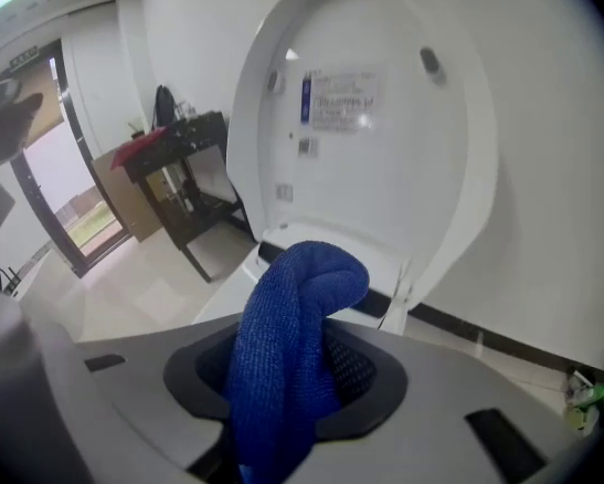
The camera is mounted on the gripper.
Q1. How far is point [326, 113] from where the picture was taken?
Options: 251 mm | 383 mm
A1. 251 mm

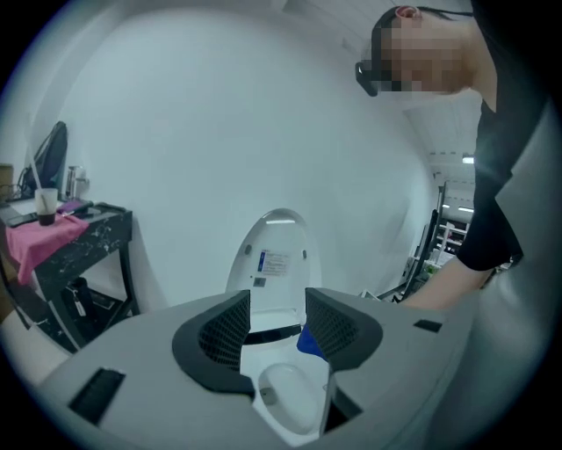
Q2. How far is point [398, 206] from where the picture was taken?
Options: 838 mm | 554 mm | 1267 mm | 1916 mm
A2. 838 mm

